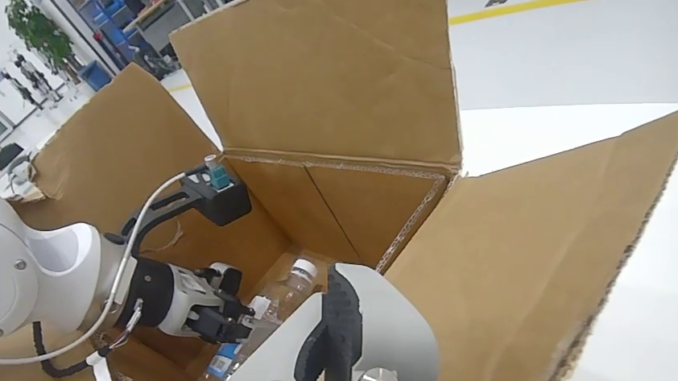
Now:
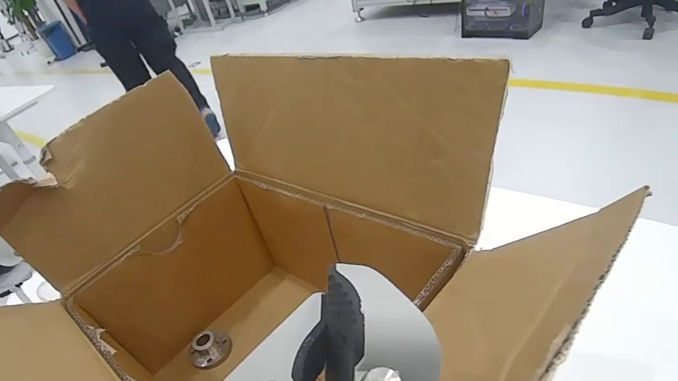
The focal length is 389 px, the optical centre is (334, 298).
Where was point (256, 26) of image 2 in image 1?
hidden
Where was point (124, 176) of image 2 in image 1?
[110, 178]
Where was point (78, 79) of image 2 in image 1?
hidden
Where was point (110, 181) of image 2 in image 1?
[96, 185]
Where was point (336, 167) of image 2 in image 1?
[321, 110]
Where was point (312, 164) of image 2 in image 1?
[296, 116]
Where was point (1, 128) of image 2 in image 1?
hidden
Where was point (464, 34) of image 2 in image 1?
out of view
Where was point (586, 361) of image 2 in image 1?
out of view
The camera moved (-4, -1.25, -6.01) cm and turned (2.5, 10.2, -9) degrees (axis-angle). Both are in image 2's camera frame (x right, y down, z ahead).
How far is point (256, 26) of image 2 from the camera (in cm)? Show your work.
Match in image 1: hidden, so can't triangulate
Depth by eye ≈ 398.0 cm
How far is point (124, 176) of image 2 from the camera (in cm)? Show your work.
Match in image 1: (110, 178)
Lens distortion: small
Corrected for the turn = (110, 178) rotated by (-2.5, -10.2, 9) degrees = (35, 140)
Shift in x = 35 - 124 = -89 px
Pixels from centre = 35 - 334 = -299 px
Depth = (focal length · move right - pixels from centre · move ahead) / shift = (389 · (-4) - (-299) · (-6.01)) / (-89) = (-1556 - 1796.99) / (-89) = -3352.99 / (-89) = 37.7 cm
